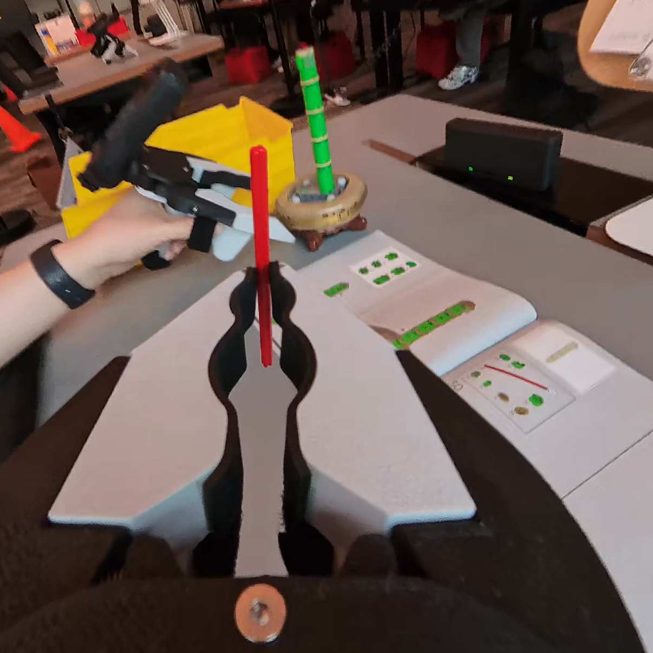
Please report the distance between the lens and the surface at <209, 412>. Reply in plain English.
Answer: Approximately 3.1 in.
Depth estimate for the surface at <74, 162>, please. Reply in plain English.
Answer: Estimated at 22.9 in.
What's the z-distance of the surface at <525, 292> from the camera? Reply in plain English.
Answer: The camera is 15.0 in from the surface at <525, 292>.
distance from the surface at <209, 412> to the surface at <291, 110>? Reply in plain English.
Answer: Roughly 137.2 in.
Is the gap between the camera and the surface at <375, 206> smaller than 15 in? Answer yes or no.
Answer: no
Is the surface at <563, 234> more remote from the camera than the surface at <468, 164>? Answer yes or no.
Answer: no
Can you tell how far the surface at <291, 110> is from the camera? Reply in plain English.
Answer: Roughly 123.9 in.
